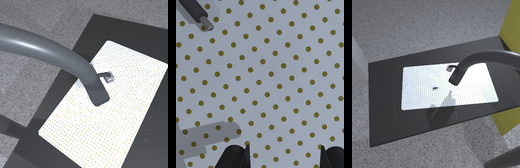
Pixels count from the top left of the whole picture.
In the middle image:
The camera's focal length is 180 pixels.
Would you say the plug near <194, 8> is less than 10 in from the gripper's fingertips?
yes
